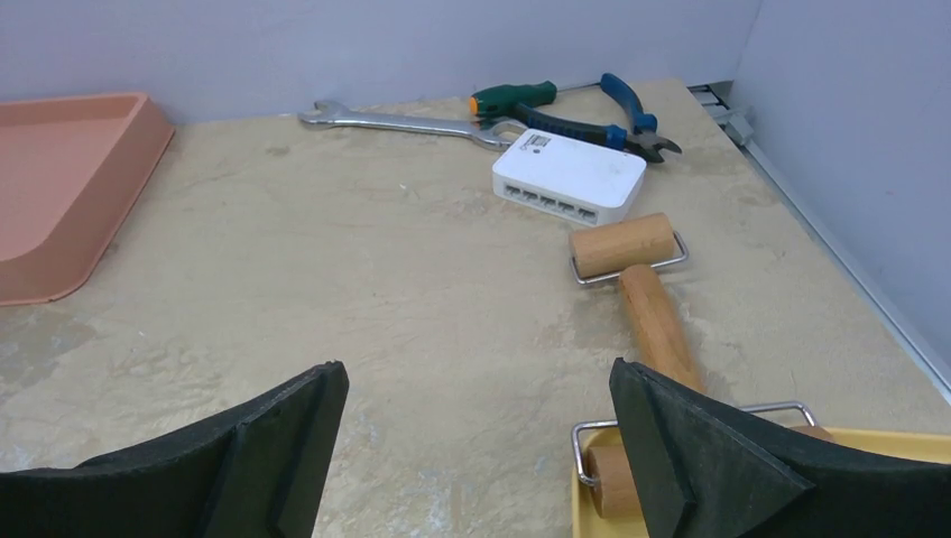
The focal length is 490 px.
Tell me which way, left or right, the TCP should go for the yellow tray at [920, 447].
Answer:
right
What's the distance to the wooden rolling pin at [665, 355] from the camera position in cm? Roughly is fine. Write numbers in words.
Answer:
twenty-five centimetres
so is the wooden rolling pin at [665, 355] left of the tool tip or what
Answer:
no
